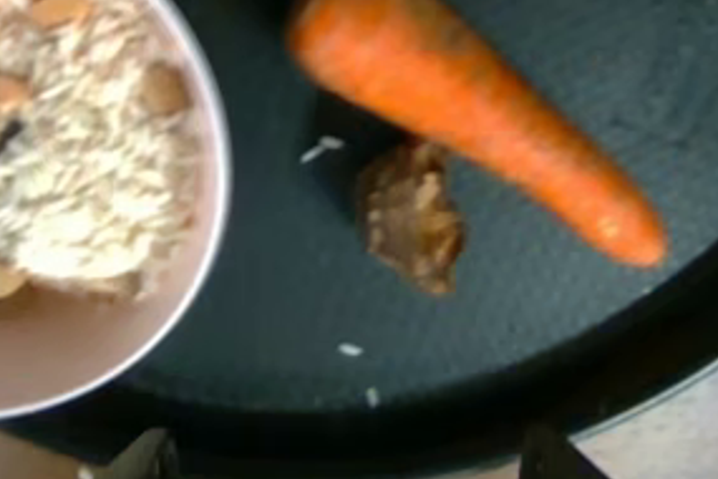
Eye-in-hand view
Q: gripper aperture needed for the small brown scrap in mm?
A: 25
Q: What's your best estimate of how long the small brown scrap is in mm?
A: 39
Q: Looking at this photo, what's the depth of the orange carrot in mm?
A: 197
